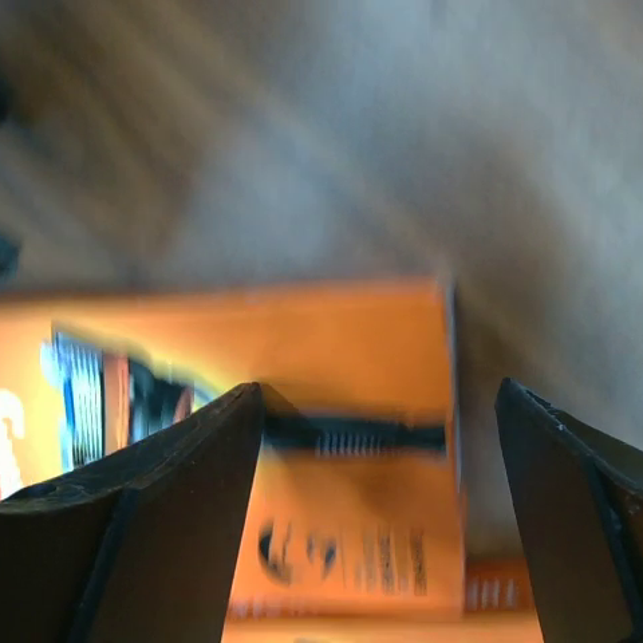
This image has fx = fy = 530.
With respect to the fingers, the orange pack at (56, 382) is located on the left.
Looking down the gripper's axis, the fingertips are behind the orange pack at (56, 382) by 0.8 centimeters.
